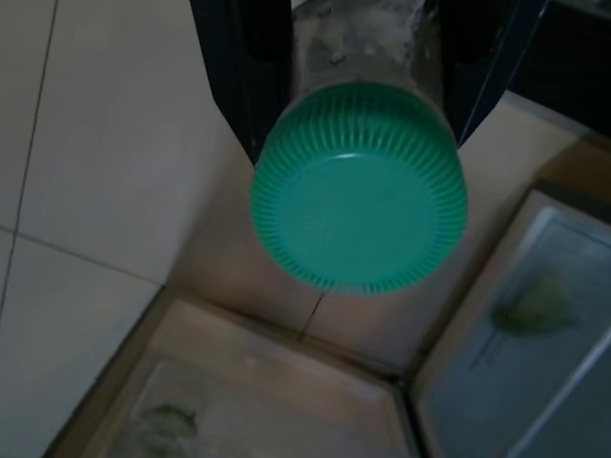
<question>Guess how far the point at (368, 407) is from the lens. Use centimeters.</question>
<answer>71.9 centimeters</answer>
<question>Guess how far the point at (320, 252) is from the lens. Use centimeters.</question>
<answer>7.0 centimeters</answer>
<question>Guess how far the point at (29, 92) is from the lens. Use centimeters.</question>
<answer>60.7 centimeters</answer>
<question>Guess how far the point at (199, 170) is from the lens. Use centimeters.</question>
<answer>65.1 centimeters</answer>
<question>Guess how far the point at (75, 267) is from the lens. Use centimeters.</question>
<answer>71.9 centimeters</answer>
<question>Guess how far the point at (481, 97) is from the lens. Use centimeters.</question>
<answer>7.4 centimeters</answer>
